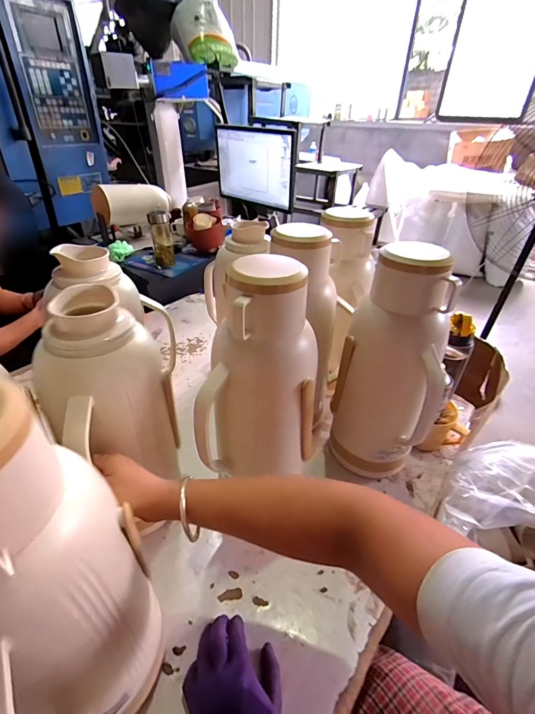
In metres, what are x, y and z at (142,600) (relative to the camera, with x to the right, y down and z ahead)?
(-0.129, 0.252, 0.360)

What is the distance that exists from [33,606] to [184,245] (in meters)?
1.499

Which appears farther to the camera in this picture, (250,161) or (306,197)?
(306,197)

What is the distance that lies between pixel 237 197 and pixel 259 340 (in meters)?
1.363

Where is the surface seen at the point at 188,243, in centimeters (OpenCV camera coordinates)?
(-35.1, -50.4, 153.8)

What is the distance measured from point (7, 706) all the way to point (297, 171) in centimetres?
277.7

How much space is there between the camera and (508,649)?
0.203 metres

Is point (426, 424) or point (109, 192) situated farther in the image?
point (109, 192)

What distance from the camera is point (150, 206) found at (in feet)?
4.855

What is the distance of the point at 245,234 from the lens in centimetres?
71.9

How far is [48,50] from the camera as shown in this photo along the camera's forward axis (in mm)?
1366

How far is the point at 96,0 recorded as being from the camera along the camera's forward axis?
69.57 inches

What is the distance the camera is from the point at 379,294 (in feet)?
1.706

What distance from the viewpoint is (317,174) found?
258.1 centimetres

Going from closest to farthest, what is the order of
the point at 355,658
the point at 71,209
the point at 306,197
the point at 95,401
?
the point at 95,401
the point at 355,658
the point at 71,209
the point at 306,197

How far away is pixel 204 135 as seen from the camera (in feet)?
7.951

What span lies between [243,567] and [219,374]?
1.045 feet

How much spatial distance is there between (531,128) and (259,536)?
2.306 meters

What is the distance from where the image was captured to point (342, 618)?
0.483m

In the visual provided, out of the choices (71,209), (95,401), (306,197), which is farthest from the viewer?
(306,197)

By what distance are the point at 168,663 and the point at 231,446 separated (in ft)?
0.903

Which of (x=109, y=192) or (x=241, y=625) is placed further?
(x=109, y=192)

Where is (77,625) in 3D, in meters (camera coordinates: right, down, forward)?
(-0.139, 0.196, 0.255)
